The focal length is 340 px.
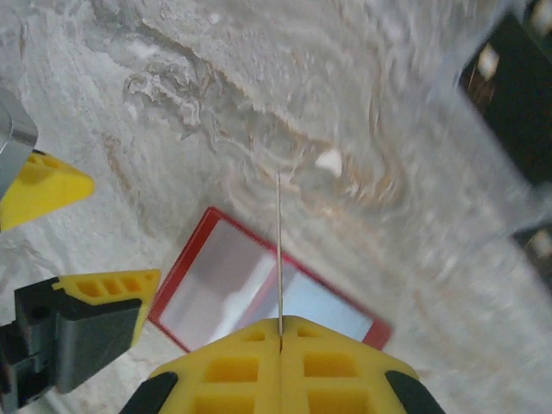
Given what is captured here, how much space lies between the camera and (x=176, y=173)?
29.3cm

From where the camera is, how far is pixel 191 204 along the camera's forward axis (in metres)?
0.28

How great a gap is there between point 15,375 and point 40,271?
23.1 centimetres

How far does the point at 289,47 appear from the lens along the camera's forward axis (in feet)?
0.90

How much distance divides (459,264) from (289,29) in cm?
22.2

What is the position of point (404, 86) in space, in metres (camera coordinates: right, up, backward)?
(0.091, 0.086, -0.239)

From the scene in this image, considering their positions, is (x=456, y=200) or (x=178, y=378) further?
(x=456, y=200)

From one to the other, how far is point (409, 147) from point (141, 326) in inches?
7.89

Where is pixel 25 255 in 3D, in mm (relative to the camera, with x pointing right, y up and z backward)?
(-257, -49, -340)

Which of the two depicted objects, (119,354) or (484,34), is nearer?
(119,354)

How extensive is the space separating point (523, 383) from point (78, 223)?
367mm

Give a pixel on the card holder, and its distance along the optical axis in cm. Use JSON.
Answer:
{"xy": [220, 276], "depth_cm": 26.2}

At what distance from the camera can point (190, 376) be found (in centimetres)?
6.3

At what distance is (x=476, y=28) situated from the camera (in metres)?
0.23

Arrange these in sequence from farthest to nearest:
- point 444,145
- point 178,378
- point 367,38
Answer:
1. point 367,38
2. point 444,145
3. point 178,378

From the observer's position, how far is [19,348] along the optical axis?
13.8 centimetres

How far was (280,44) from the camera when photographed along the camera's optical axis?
0.28 metres

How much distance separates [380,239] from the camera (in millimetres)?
228
